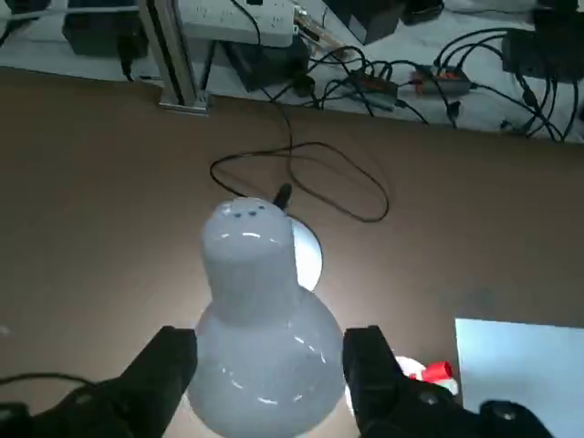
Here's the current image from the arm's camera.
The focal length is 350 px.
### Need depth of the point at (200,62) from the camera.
63.5 cm

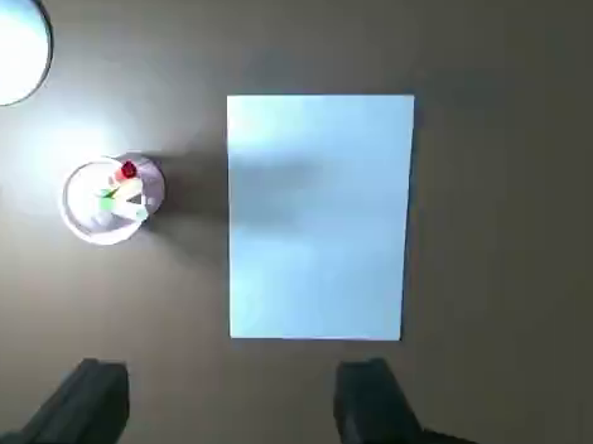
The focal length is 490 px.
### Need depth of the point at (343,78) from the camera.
55.3 cm

